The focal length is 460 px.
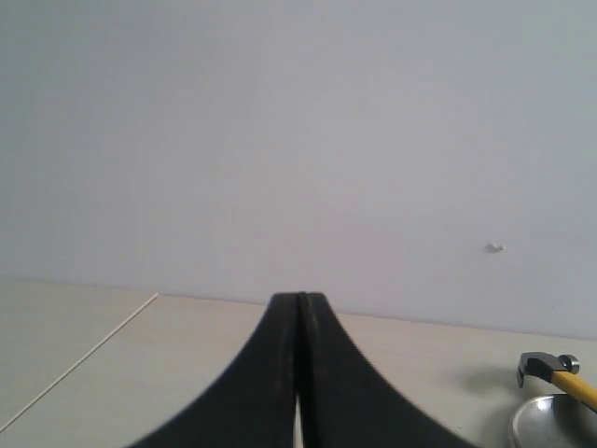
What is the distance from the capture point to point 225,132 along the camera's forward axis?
2.084 ft

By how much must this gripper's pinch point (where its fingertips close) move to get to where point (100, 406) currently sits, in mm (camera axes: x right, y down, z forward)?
(-205, 179, 361)

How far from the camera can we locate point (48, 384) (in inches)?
20.33

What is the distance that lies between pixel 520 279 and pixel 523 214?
9.3 cm

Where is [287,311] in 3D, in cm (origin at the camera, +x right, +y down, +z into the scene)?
(-0.2, 2.4, 10.3)

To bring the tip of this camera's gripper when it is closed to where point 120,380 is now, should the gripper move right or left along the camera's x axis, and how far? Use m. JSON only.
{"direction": "left", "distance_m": 0.201}

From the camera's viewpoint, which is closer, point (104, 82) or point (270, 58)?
point (270, 58)

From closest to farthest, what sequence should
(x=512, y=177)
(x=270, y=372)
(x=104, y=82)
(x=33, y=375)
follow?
(x=270, y=372), (x=33, y=375), (x=512, y=177), (x=104, y=82)

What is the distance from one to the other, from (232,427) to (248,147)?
0.586m

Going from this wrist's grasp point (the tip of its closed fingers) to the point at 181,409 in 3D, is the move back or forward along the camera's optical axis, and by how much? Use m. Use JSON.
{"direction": "forward", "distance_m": 0.357}

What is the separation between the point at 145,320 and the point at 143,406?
0.193 m

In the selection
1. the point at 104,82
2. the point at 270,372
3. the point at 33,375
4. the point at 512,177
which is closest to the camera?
the point at 270,372

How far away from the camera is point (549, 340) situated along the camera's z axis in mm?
632

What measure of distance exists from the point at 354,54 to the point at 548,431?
0.458 metres

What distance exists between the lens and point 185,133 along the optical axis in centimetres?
64.8

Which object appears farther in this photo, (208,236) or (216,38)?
(208,236)

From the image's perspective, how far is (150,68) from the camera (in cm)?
62.8

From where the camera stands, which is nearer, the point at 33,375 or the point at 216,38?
the point at 33,375

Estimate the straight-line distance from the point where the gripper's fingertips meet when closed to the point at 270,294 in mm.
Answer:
595

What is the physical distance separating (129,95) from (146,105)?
29mm

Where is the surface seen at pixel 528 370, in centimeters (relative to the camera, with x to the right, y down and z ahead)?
(25.2, 18.1, 50.4)

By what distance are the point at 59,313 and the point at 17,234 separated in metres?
0.176

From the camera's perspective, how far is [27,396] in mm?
494

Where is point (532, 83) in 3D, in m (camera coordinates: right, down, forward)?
(0.275, -0.140, 0.543)

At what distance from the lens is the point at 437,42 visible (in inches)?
21.56

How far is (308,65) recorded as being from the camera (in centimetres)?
58.5

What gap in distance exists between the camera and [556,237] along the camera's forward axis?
59.3 centimetres
